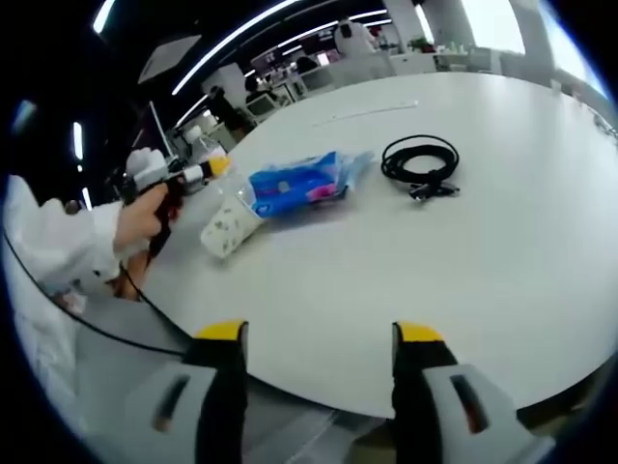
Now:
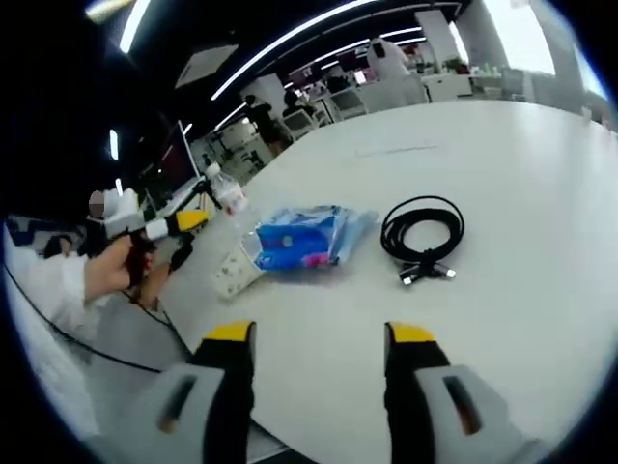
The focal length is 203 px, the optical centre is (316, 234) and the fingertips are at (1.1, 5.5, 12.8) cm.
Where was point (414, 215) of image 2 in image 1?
[408, 151]
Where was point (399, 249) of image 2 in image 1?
[402, 176]
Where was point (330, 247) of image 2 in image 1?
[336, 179]
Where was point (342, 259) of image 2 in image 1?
[350, 187]
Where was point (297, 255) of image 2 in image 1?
[299, 195]
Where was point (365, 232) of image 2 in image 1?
[363, 171]
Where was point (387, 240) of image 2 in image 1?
[388, 171]
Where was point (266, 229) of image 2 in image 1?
[263, 175]
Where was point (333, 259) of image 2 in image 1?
[340, 190]
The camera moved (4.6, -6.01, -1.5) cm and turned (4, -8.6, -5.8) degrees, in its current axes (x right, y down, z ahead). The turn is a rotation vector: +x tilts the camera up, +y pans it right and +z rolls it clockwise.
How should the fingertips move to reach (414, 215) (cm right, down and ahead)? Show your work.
Same point in image 1: (408, 151)
Lens distortion: too large to triangulate
Depth by eye ≈ 25.6 cm
Right of the camera ≈ 13.5 cm
Down from the camera ≈ -2.7 cm
Offset = (right, down, depth) - fingertips = (13.5, -2.7, 25.6) - (1.1, 5.5, 12.8) = (12.4, -8.2, 12.8) cm
Between the fingers? no
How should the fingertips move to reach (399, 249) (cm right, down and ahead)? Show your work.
Same point in image 1: (402, 176)
Lens distortion: too large to triangulate
Depth by eye ≈ 21.6 cm
Right of the camera ≈ 9.3 cm
Down from the camera ≈ 1.7 cm
Offset = (right, down, depth) - fingertips = (9.3, 1.7, 21.6) - (1.1, 5.5, 12.8) = (8.2, -3.8, 8.8) cm
Between the fingers? no
